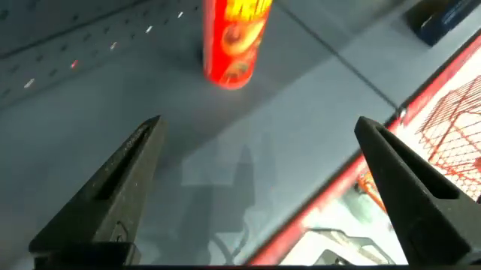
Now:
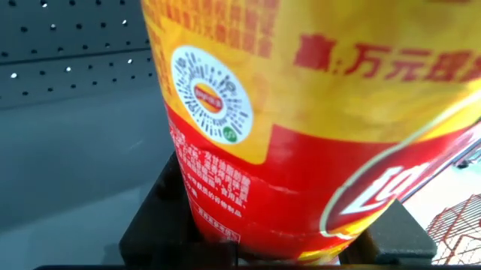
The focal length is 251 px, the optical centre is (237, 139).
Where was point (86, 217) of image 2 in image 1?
[217, 164]
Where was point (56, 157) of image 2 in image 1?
[167, 118]
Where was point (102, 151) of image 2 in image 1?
[200, 106]
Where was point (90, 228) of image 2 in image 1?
[225, 172]
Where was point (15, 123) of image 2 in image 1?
[115, 93]
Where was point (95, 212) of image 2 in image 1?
[222, 159]
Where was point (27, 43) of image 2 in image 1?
[106, 12]
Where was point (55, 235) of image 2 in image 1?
[204, 181]
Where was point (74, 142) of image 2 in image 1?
[173, 102]
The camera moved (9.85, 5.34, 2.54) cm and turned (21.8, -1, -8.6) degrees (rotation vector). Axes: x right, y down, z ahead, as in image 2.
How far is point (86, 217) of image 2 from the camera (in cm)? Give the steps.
Match in image 1: (217, 164)
Lens distortion: small
With the camera's turn undone = (217, 164) rotated by (-21.8, 1, 8.6) degrees = (208, 266)
Disparity in x = 208 − 86 = 122 px
Pixels from centre = 208 − 237 = -29 px
Depth = (focal length × move right − pixels from centre × move ahead) / disparity = (251 × 9.85 − (-29) × 2.54) / 122 = (2472.35 − (-73.66)) / 122 = 2546.01 / 122 = 20.9 cm
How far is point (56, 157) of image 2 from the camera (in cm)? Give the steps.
Match in image 1: (167, 118)
Lens distortion: small
With the camera's turn undone = (167, 118) rotated by (-21.8, 1, 8.6) degrees = (166, 205)
Disparity in x = 166 − 56 = 110 px
Pixels from centre = 166 − 237 = -71 px
Depth = (focal length × move right − pixels from centre × move ahead) / disparity = (251 × 9.85 − (-71) × 2.54) / 110 = (2472.35 − (-180.34)) / 110 = 2652.69 / 110 = 24.1 cm
